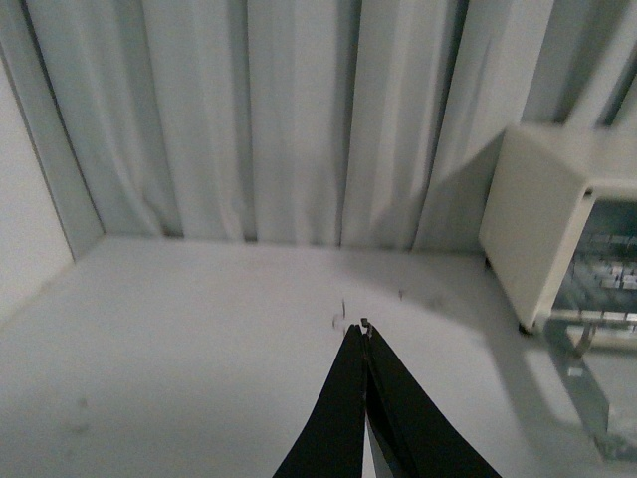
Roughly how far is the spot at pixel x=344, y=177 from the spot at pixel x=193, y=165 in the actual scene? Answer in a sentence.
The distance from the spot at pixel x=344, y=177 to the spot at pixel x=193, y=165 is 21.3 cm.

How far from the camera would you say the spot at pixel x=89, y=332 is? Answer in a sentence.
Measured from the camera, the spot at pixel x=89, y=332 is 46.9 cm away.

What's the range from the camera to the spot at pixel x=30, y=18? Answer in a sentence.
From where the picture was taken, the spot at pixel x=30, y=18 is about 47.9 cm away.

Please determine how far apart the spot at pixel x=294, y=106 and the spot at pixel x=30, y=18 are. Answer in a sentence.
Taking depth into account, the spot at pixel x=294, y=106 and the spot at pixel x=30, y=18 are 33.4 cm apart.

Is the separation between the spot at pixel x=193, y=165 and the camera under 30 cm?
no

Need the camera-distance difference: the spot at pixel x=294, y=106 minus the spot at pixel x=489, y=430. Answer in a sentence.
In this image, the spot at pixel x=294, y=106 is behind the spot at pixel x=489, y=430 by roughly 13.6 cm.

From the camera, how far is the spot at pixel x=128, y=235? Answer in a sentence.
The spot at pixel x=128, y=235 lies at roughly 64.1 cm from the camera.

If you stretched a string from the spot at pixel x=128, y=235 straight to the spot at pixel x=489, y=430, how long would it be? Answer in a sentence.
The spot at pixel x=489, y=430 lies at a distance from the spot at pixel x=128, y=235 of about 57.2 cm.

